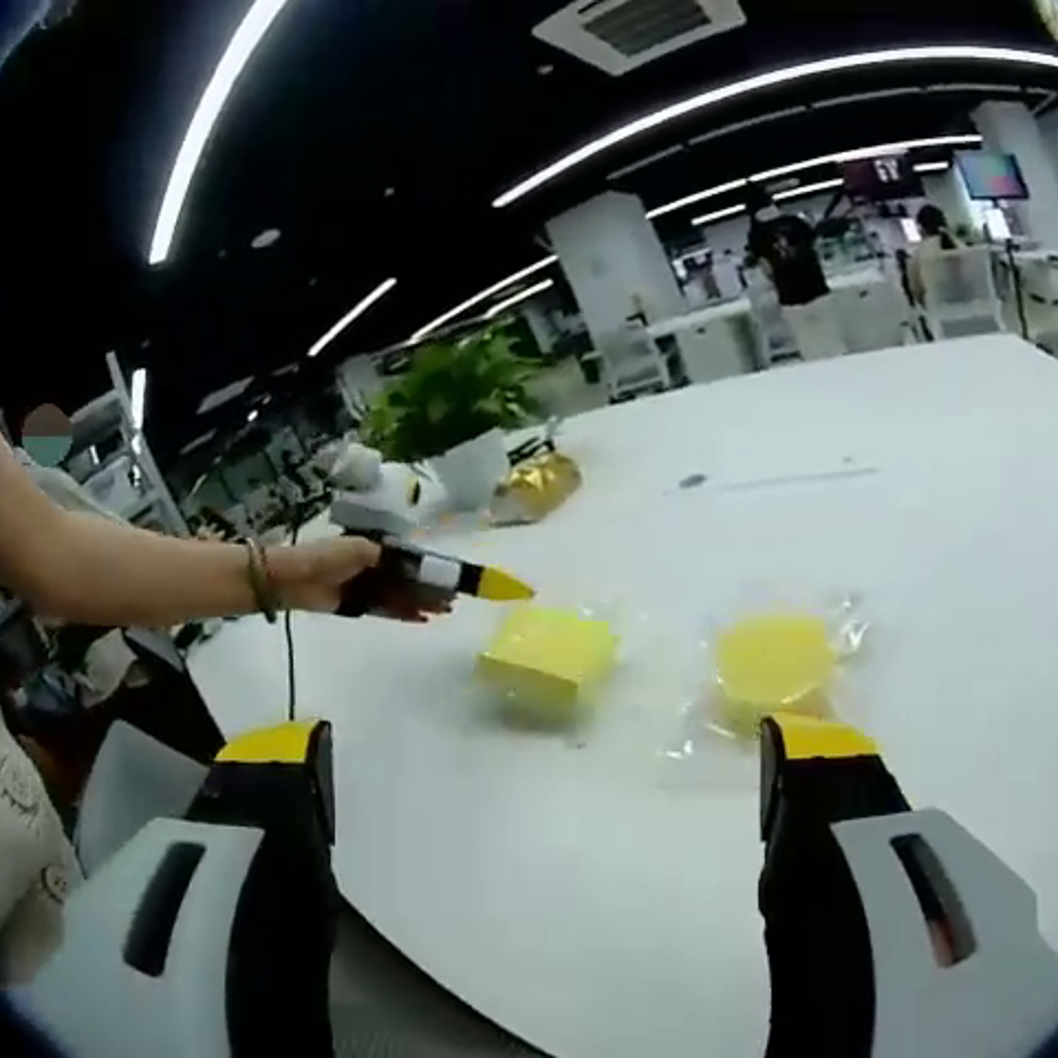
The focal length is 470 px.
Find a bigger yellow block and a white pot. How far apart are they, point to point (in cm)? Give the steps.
Bigger yellow block: at (549, 655), depth ≈ 34.0 cm
White pot: at (470, 468), depth ≈ 86.7 cm
Gap in the image plane ≈ 24.8 cm
Depth gap = 86.7 - 34.0 = 52.7 cm
Total distance = √(gap in the image plane² + depth gap²) = √(24.8² + 52.7²) = 58.2 cm
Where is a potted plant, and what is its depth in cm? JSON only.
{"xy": [446, 413], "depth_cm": 78.7}
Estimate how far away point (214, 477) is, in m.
4.611
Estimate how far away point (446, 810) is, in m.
0.283
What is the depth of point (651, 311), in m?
4.827
